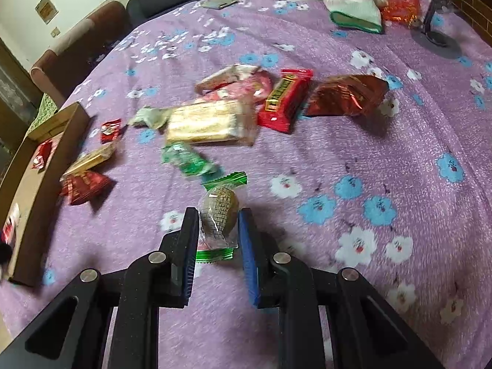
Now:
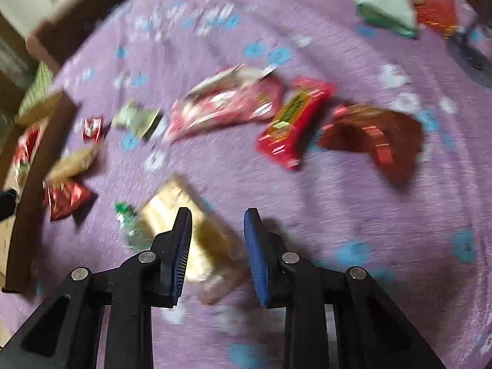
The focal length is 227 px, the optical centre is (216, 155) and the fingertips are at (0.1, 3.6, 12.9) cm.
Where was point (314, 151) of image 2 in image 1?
[303, 119]
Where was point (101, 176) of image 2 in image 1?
[120, 166]
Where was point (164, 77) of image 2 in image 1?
[174, 86]
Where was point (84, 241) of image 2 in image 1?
[101, 225]
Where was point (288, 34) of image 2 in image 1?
[274, 44]
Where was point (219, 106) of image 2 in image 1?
[222, 96]
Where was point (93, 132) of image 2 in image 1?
[112, 131]
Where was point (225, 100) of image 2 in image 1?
[226, 91]
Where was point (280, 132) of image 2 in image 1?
[273, 106]
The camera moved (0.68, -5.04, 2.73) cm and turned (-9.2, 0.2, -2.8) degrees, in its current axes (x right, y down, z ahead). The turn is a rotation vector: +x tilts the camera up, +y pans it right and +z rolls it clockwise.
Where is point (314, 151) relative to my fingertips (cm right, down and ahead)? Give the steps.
Match in image 1: (303, 119)
Lens distortion: small
With the camera's turn undone = (303, 119) rotated by (9.2, -0.2, 2.8) degrees = (308, 85)
Parallax in y = 85 - 151 = -66 px
Pixels from centre = 85 - 155 = -70 px
Depth = (focal length × move down - pixels from centre × move ahead) / parallax = (227 × (-5.04) - (-70) × 2.73) / (-66) = (-1144.08 - (-191.1)) / (-66) = -952.98 / (-66) = 14.4 cm
Right of the camera ≈ 6.7 cm
Down from the camera ≈ -0.2 cm
From the fingertips = (right, down, depth) - fingertips = (6.7, -0.2, 14.4) - (0.1, 3.6, 12.9) = (6.6, -3.8, 1.5) cm
Between the fingers? no
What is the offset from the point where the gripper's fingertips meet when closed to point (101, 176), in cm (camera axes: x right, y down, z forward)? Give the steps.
Match in image 1: (120, 166)
Lens distortion: noticeable, but triangulation still works here
With the camera's turn undone = (120, 166) rotated by (9.2, -0.2, 2.8) degrees = (119, 125)
Parallax in y = 125 - 176 = -51 px
Pixels from centre = 125 - 155 = -30 px
Depth = (focal length × move down - pixels from centre × move ahead) / parallax = (227 × (-5.04) - (-30) × 2.73) / (-51) = (-1144.08 - (-81.9)) / (-51) = -1062.18 / (-51) = 20.8 cm
Right of the camera ≈ -11.6 cm
Down from the camera ≈ 2.1 cm
From the fingertips = (right, down, depth) - fingertips = (-11.6, 2.1, 20.8) - (0.1, 3.6, 12.9) = (-11.7, -1.5, 7.9) cm
Between the fingers? no
